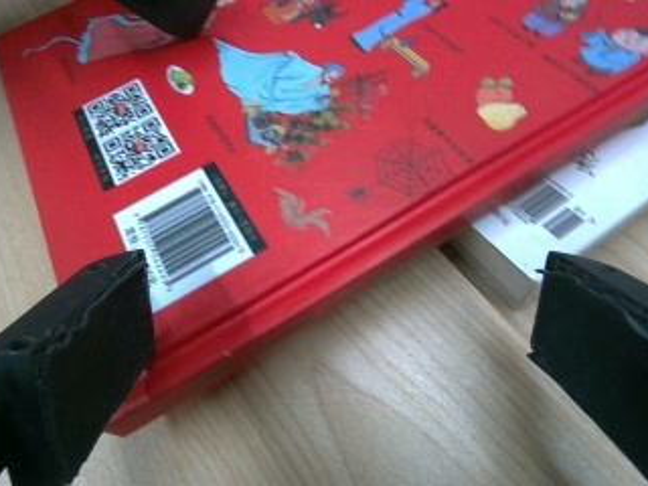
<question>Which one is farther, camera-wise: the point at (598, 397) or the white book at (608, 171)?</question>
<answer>the white book at (608, 171)</answer>
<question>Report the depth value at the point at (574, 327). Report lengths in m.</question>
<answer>0.079 metres</answer>
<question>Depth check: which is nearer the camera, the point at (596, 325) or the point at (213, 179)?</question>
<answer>the point at (596, 325)</answer>
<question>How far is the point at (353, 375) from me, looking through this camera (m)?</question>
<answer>0.115 metres</answer>
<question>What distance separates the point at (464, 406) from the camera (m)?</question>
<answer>0.109 metres</answer>
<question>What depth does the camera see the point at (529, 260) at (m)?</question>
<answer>0.109 metres</answer>
